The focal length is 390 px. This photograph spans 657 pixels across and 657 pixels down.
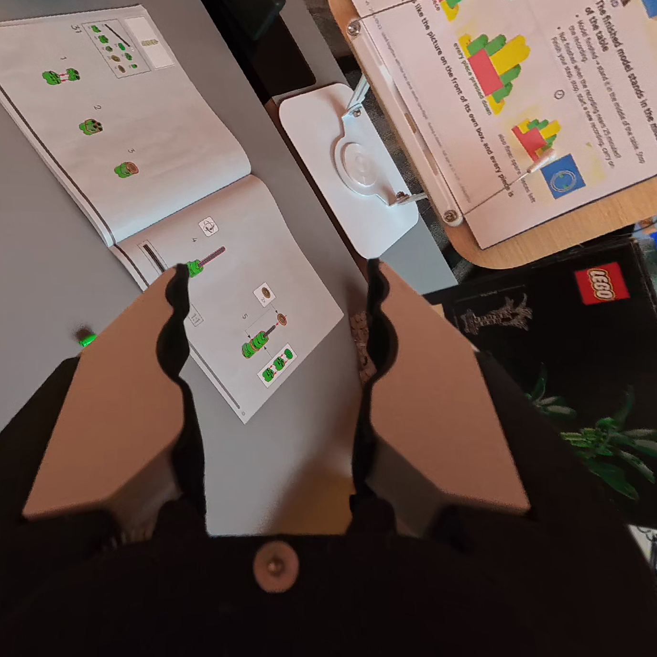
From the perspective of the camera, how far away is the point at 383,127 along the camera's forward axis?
1809 millimetres

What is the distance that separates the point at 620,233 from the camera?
4.997 ft

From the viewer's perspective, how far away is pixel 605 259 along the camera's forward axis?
28.5 cm

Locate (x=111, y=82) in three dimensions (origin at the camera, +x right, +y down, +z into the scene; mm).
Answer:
(-200, -226, 312)

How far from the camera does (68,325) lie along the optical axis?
0.27 m

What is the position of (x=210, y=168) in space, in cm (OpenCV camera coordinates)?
(-11.9, -16.0, 35.7)

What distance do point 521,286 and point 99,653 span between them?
0.34 meters

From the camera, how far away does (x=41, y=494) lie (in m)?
0.06

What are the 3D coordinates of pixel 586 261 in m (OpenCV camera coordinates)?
(0.178, -0.050, 0.293)

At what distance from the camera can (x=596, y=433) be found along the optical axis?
0.31m

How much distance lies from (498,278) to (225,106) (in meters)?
0.33

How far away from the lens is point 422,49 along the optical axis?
33.2 centimetres

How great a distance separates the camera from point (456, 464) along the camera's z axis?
0.237 ft

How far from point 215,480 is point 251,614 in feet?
1.02

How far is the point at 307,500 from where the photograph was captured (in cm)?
38.8
